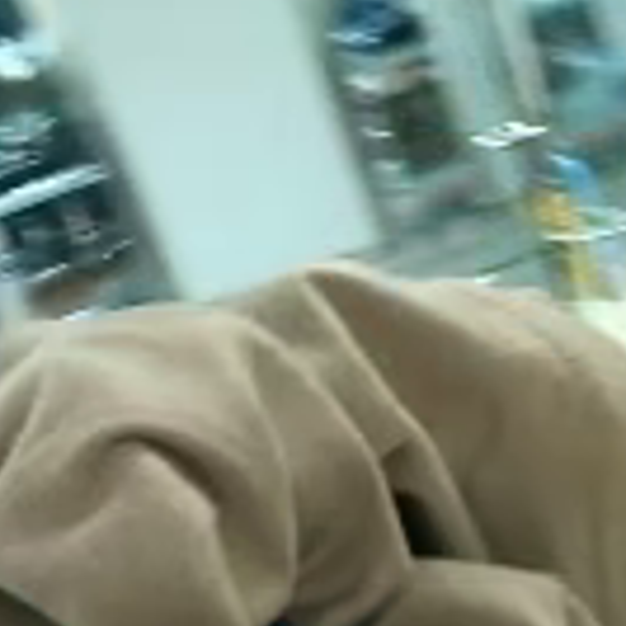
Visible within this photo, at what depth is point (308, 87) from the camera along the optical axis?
7.918ft

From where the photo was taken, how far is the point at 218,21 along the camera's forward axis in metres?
2.372

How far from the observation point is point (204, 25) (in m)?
2.375

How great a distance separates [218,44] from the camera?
238.3cm

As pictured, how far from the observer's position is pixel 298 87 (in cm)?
241.2

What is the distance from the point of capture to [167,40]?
7.809 ft

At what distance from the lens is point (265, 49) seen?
239.0 centimetres
